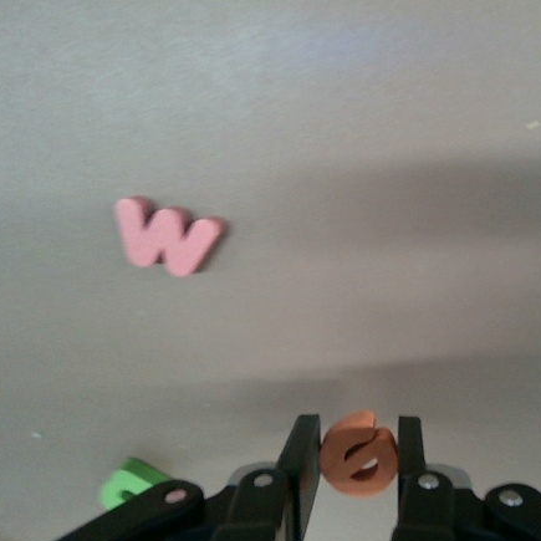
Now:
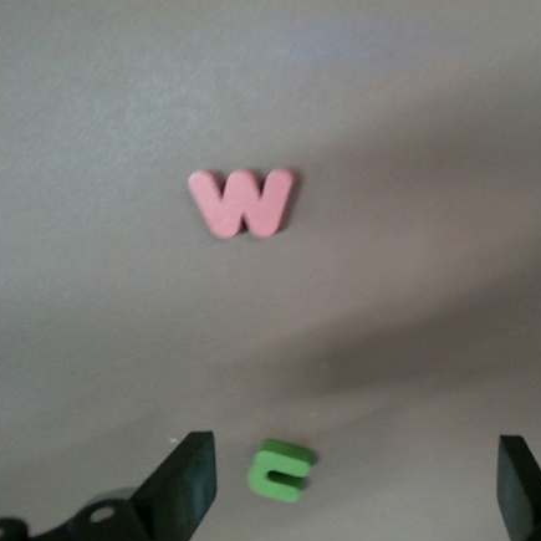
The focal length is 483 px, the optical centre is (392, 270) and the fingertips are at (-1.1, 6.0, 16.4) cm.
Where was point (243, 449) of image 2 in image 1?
[106, 463]
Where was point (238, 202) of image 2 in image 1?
[160, 237]
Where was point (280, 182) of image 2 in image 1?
[206, 231]
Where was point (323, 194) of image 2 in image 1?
[248, 250]
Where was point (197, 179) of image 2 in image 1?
[124, 206]
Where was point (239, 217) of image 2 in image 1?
[157, 251]
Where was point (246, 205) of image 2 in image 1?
[167, 243]
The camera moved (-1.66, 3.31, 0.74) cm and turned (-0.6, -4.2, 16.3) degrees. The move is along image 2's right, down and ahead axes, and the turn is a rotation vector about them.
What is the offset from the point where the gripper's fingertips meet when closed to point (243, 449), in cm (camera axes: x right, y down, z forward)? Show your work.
Same point in image 1: (106, 463)
Lens distortion: small
Corrected for the turn = (106, 463) rotated by (0.6, 4.2, -16.3) degrees = (214, 515)
Shift in y = 515 - 449 = 66 px
Pixels from centre = 515 - 270 = 245 px
Depth = (focal length * move down - pixels from centre * move ahead) / shift = (483 * 3.31 - 245 * 0.74) / 66 = (1598.73 - 181.3) / 66 = 1417.43 / 66 = 21.5 cm
Right of the camera = (x - centre x) * depth / focal length = (243 - 392) * 21.5 / 483 = -6.6 cm
Down from the camera = (y - centre y) * depth / focal length = (449 - 270) * 21.5 / 483 = 8.0 cm
From the fingertips = (right, down, depth) - fingertips = (-6.6, 8.0, 21.5) - (-1.1, 6.0, 16.4) = (-5.5, 2.0, 5.1) cm
Between the fingers? no
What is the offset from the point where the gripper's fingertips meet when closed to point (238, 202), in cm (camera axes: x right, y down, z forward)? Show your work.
Same point in image 1: (160, 237)
Lens distortion: small
Corrected for the turn = (160, 237) rotated by (0.6, 4.2, -16.3) degrees = (201, 293)
Shift in y = 293 - 202 = 91 px
Pixels from centre = 293 - 270 = 23 px
Depth = (focal length * move down - pixels from centre * move ahead) / shift = (483 * 3.31 - 23 * 0.74) / 91 = (1598.73 - 17.02) / 91 = 1581.71 / 91 = 17.4 cm
Right of the camera = (x - centre x) * depth / focal length = (238 - 392) * 17.4 / 483 = -5.5 cm
Down from the camera = (y - centre y) * depth / focal length = (202 - 270) * 17.4 / 483 = -2.4 cm
From the fingertips = (right, down, depth) - fingertips = (-5.5, -2.4, 17.4) - (-1.1, 6.0, 16.4) = (-4.4, -8.4, 1.0) cm
Between the fingers? no
